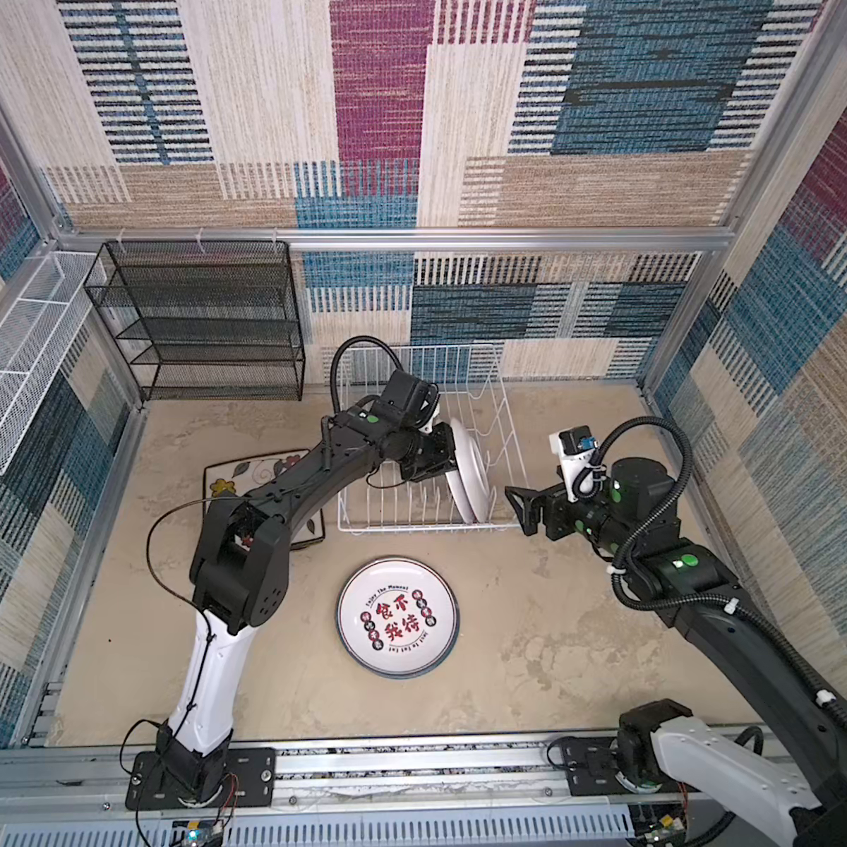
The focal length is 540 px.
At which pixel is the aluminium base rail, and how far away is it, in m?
(484, 793), 0.741 m
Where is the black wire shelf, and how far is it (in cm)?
(192, 319), 111.2 cm
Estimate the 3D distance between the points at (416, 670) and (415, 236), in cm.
75.3
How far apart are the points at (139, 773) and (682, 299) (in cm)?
125.8
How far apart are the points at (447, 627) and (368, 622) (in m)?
0.13
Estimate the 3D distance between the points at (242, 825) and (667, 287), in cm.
118.3
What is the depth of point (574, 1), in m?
0.71
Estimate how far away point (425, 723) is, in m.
0.80
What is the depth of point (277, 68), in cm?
75.7
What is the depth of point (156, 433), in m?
1.18
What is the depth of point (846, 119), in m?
0.74
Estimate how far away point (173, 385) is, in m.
1.24
